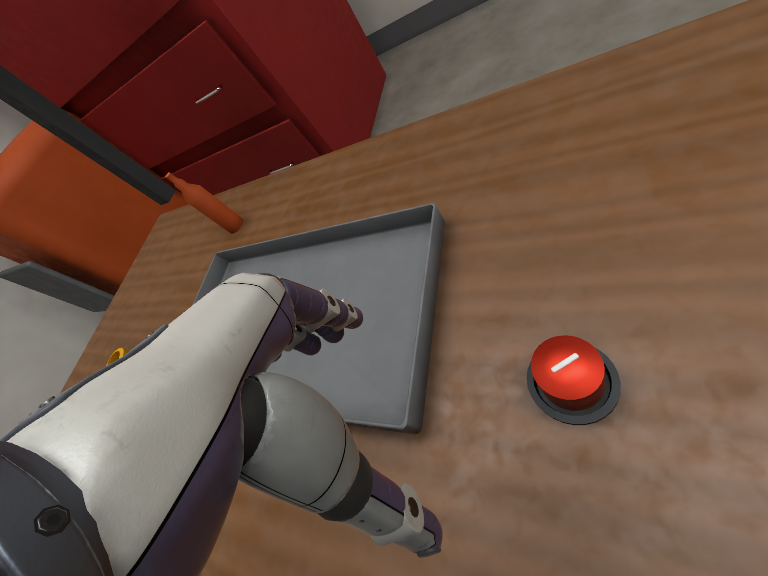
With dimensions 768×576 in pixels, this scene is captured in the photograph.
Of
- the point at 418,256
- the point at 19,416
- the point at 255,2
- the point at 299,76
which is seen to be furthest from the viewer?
the point at 19,416

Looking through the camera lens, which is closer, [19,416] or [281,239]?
[281,239]

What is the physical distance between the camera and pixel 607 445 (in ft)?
1.203

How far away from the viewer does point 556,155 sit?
57.0 centimetres

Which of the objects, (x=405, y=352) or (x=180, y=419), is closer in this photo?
(x=180, y=419)

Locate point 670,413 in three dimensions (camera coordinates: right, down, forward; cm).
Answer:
(28.9, 12.7, 35.4)

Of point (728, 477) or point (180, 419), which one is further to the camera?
point (728, 477)

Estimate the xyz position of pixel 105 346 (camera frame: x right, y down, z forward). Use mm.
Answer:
(-847, 178, 1066)

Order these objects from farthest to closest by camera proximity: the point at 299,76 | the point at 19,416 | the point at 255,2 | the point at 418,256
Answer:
the point at 19,416, the point at 299,76, the point at 255,2, the point at 418,256

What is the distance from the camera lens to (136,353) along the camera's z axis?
87 mm

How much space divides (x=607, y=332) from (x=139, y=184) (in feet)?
5.074

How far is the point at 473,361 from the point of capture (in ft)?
1.573

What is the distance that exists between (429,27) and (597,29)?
145.4 centimetres

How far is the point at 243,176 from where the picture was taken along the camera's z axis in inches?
97.90

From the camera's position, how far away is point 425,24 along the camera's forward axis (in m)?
2.912

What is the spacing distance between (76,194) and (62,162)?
195 mm

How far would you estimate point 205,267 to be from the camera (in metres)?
0.985

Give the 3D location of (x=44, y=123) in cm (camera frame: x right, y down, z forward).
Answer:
(-107.1, -51.9, 110.6)

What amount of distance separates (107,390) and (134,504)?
2.4 centimetres

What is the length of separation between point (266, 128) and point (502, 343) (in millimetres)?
2147

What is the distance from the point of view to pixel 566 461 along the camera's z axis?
37.8 centimetres

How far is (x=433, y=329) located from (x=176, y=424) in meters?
0.479

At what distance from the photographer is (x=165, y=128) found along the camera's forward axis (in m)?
2.202
